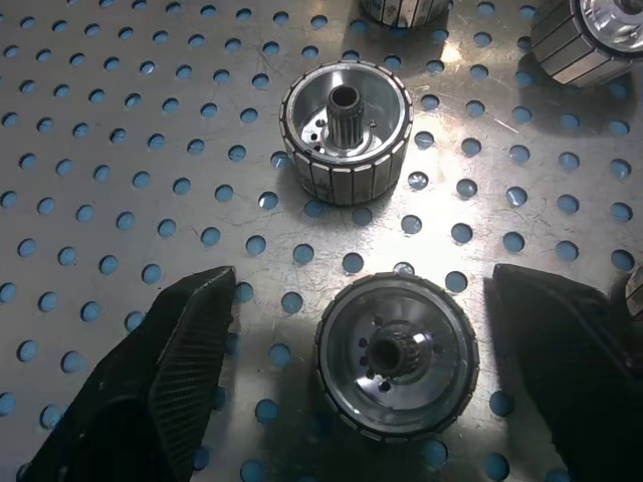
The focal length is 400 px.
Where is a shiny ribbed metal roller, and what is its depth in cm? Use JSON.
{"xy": [347, 110], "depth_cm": 9.7}
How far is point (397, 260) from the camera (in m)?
0.11
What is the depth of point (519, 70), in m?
0.13
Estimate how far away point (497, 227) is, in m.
0.11
